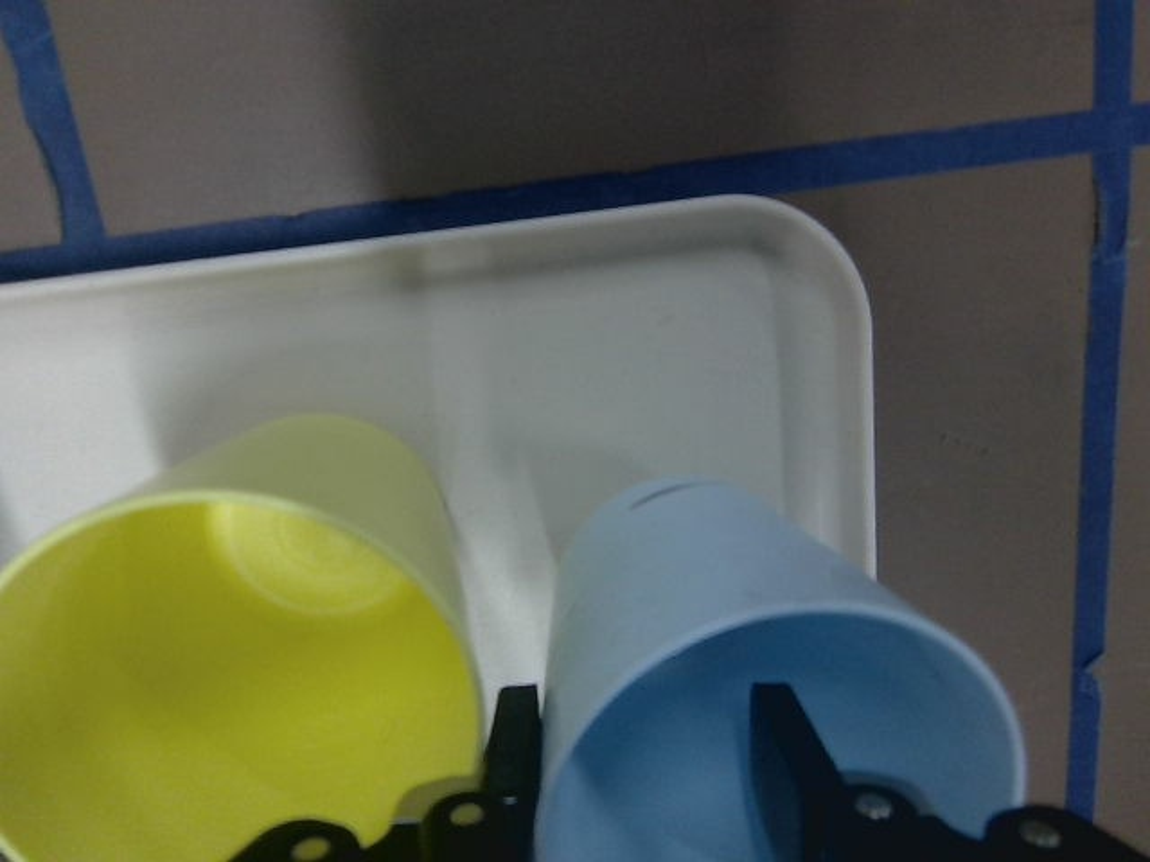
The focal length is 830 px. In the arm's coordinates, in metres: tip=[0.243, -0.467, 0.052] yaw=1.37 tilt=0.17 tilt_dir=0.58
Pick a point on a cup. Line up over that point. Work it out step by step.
Cup: pixel (692, 600)
Going straight down, the gripper lands at: (600, 599)
Offset right in the image ≈ 0.005 m
Offset up in the image ≈ 0.034 m
Image right, in the arm's axes = (cos(yaw), sin(yaw)) = (cos(1.37), sin(1.37)) = (0.199, 0.980)
Image up, in the arm's axes = (-sin(yaw), cos(yaw)) = (-0.980, 0.199)
Move = offset right × image right + offset up × image up = 0.005 × (0.199, 0.980) + 0.034 × (-0.980, 0.199) = (-0.032, 0.012) m
Goal = tip + move = (0.243, -0.467) + (-0.032, 0.012) = (0.211, -0.455) m
Length of the move = √((-0.032)² + 0.012²) = 0.034 m
Lined up before the move (within 0.02 m)? 0.034 ≥ 0.02, so no
